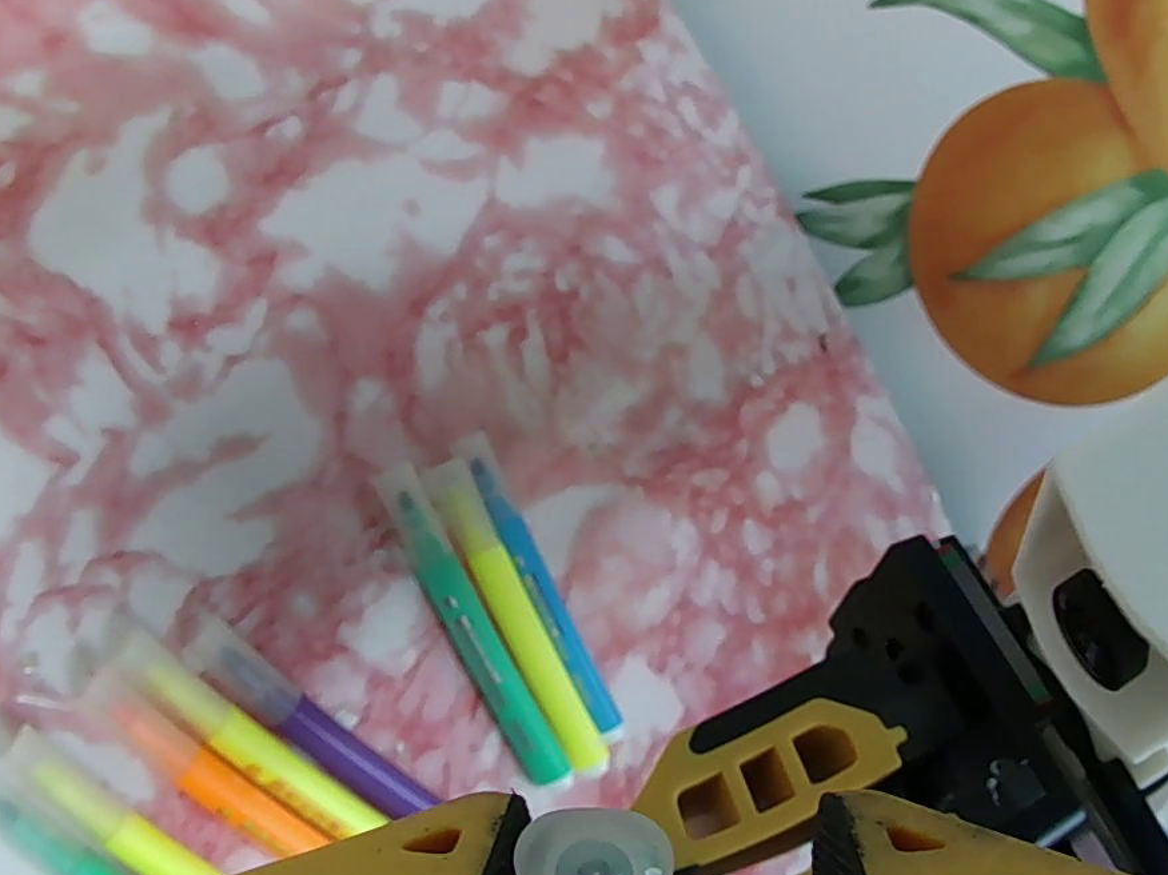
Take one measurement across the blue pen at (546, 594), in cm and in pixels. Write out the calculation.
Physical span ≈ 13.2 cm
Endpoints: (467, 437), (619, 737)
Span in the image = √((619 − 467)² + (737 − 437)²) = 336 px
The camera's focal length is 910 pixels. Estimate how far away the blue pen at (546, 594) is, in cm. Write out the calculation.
Distance = focal length × physical span ÷ span in the image = 910 × 13.2 ÷ 336 = 35.8 cm
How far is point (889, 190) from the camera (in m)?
0.700
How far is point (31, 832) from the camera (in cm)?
16.3
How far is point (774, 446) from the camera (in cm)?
54.4
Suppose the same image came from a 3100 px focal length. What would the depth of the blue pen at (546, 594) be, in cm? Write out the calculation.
Distance = focal length × physical span ÷ span in the image = 3100 × 13.2 ÷ 336 = 121.8 cm
